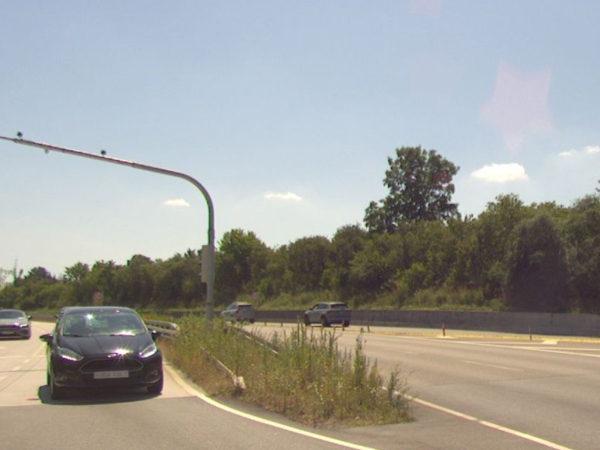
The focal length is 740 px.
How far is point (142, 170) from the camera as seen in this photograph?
75.1 ft

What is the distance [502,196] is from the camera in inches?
1710

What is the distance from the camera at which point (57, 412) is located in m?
11.1

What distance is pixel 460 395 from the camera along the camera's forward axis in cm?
1175

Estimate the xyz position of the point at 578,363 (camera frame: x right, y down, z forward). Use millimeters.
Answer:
(6662, 3198, 16660)

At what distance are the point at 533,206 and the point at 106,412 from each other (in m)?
34.8

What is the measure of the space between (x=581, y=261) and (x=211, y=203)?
75.0ft

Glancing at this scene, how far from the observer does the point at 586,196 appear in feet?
124

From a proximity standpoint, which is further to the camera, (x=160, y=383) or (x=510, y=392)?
(x=160, y=383)

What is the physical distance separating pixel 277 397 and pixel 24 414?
343cm

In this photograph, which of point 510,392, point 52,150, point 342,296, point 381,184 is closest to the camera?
point 510,392

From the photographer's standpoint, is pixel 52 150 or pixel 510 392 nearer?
pixel 510 392

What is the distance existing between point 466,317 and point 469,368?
25.9 m

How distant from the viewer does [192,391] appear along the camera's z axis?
44.4ft

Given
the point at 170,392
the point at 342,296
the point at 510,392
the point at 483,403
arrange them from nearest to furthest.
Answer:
the point at 483,403
the point at 510,392
the point at 170,392
the point at 342,296

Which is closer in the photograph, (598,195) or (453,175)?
(598,195)

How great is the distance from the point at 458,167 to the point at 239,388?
173 feet

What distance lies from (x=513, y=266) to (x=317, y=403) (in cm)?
3048

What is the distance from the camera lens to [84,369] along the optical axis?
43.2 ft

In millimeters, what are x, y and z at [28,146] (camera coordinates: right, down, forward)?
(-7231, -2020, 22301)

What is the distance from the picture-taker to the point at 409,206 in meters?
61.5

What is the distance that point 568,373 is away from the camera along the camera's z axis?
14.2 metres

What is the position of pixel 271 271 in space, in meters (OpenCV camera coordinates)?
(-2.60, 4.59, 75.99)
